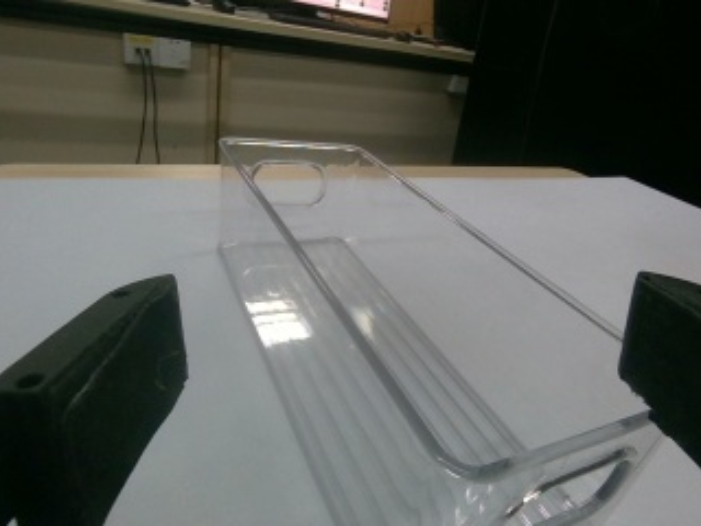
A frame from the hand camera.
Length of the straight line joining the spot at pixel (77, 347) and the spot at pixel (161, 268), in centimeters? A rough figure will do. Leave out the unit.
25
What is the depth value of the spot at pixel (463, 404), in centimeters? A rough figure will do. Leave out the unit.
23
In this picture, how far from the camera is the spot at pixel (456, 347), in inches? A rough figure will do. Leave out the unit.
10
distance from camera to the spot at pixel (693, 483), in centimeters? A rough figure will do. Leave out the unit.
21
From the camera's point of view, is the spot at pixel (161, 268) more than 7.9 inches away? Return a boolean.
true
